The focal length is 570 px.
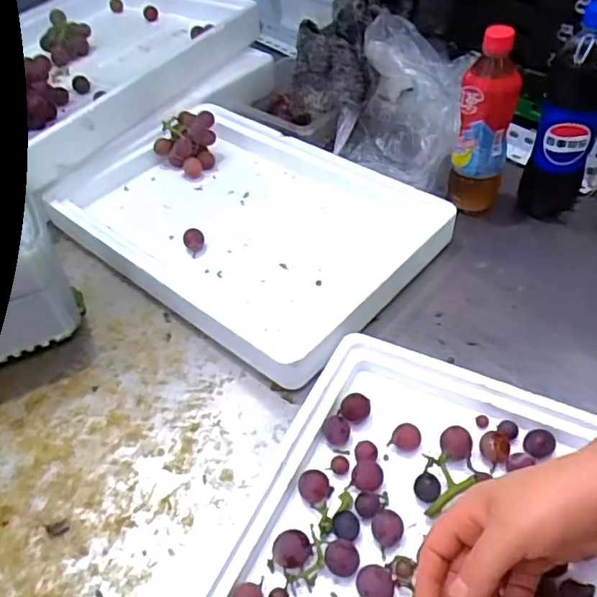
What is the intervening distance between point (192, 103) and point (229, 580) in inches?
25.87

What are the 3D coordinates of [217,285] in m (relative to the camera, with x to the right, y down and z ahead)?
(-0.092, -0.015, 0.643)

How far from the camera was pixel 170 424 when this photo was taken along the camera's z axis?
1.768ft

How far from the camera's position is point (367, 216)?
2.243 feet

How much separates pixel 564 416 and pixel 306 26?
2.027ft

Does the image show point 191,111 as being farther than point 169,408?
Yes

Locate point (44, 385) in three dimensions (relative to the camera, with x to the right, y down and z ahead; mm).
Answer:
(-256, 88, 574)

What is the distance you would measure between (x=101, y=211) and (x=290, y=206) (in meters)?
0.25

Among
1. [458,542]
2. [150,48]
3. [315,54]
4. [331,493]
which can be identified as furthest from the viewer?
[150,48]

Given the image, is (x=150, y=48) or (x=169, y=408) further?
(x=150, y=48)

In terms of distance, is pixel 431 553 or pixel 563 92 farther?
pixel 563 92

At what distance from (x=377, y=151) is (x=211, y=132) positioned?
0.776 feet

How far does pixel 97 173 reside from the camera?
756 millimetres

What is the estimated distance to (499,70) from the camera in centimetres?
59.6

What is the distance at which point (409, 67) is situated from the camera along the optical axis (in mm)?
679

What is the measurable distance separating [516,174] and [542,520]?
592mm

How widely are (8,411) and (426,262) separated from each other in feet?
1.50

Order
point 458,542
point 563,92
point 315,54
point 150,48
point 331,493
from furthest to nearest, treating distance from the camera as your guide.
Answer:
point 150,48 > point 315,54 > point 563,92 > point 331,493 > point 458,542

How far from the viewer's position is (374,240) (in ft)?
2.15

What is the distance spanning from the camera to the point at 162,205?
0.75 meters

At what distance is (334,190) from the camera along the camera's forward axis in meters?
0.72

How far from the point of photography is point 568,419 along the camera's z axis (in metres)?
0.48

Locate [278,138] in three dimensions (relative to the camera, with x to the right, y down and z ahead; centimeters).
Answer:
(-2.8, -22.1, 78.2)
